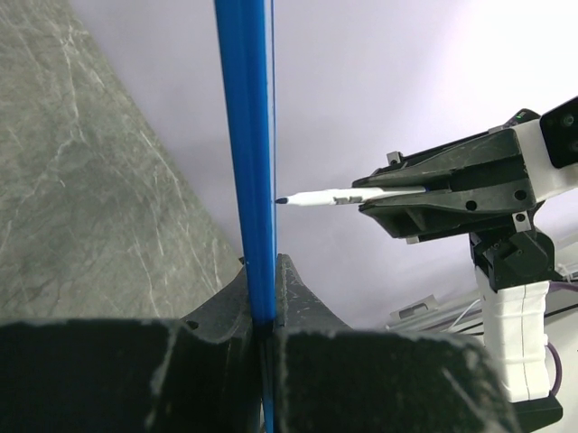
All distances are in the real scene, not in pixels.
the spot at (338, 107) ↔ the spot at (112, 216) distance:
40 centimeters
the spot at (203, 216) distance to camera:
65 centimeters
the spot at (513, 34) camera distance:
55 centimeters
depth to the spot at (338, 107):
62 centimeters
